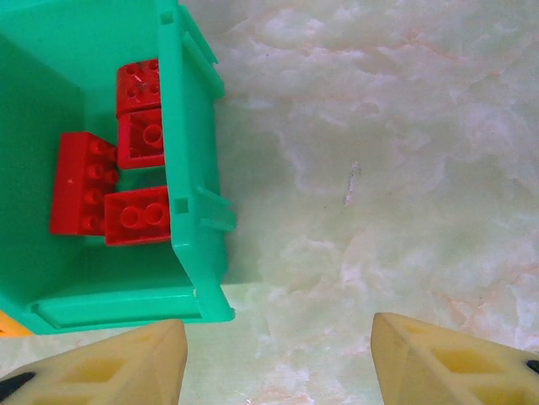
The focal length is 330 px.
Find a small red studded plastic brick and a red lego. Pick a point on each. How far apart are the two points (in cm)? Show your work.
Small red studded plastic brick: pixel (137, 79), depth ≈ 21.5 cm
Red lego: pixel (87, 173), depth ≈ 20.2 cm
Offset across the image ≈ 6.8 cm
Depth offset = 21.5 − 20.2 = 1.3 cm
Total distance = √(offset across the image² + depth offset²) = √(6.8² + 1.3²) = 6.9 cm
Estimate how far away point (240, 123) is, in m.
0.222
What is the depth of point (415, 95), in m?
0.203
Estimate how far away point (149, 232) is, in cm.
19.8
